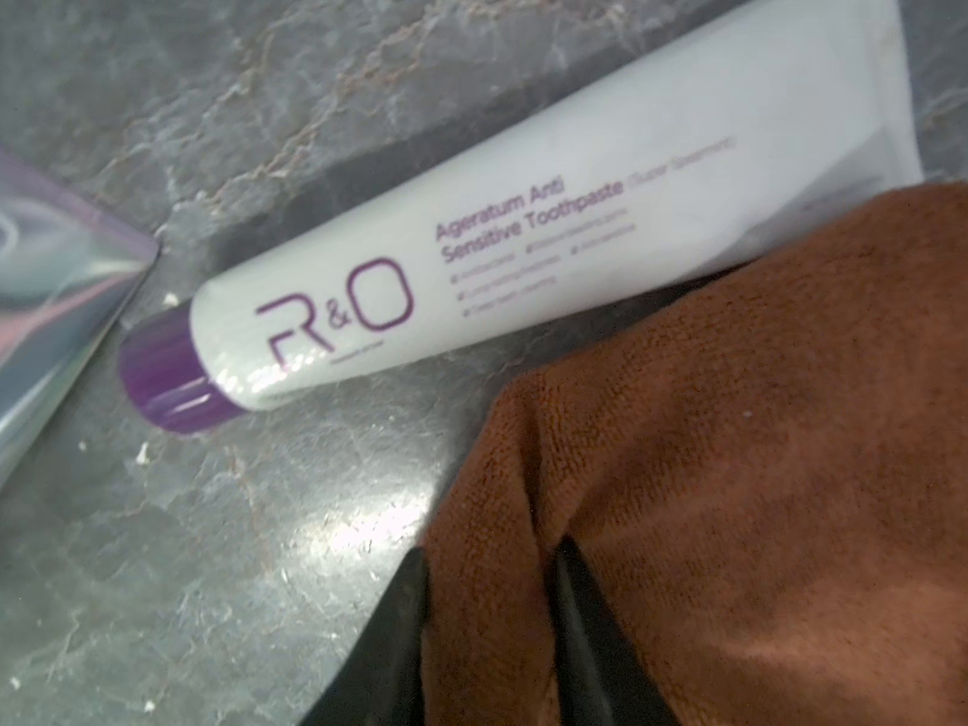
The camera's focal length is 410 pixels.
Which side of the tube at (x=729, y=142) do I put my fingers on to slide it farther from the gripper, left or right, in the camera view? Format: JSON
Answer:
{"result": "left"}
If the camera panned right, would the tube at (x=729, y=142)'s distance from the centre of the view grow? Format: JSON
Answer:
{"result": "no"}
